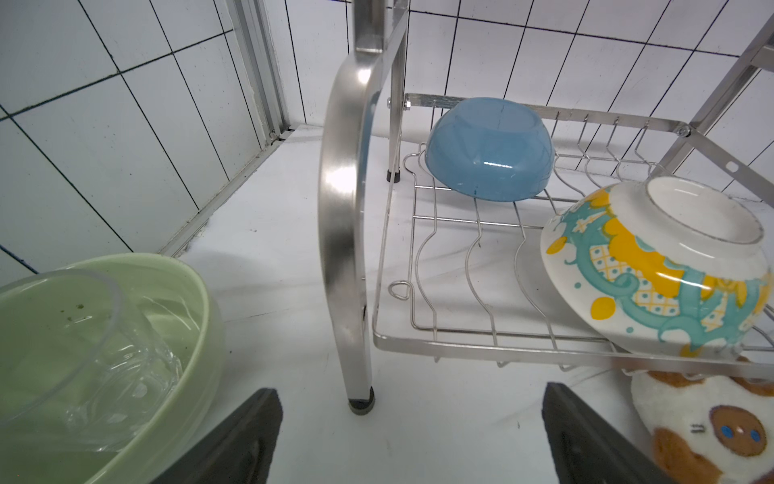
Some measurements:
<question>Facing the lens head-on, would the yellow decoration @ [603, 306] be off to your left or right?</question>
<answer>left</answer>
<question>As seen from the camera, a string stretched from the gripper to the yellow decoration @ [603, 306] would run in which direction, left or right?</question>
<answer>right</answer>
<question>Scanning this photo from top to bottom, which of the yellow decoration @ [603, 306] or the small plush toy @ [708, 419] do you reach last?</question>
<answer>the small plush toy</answer>
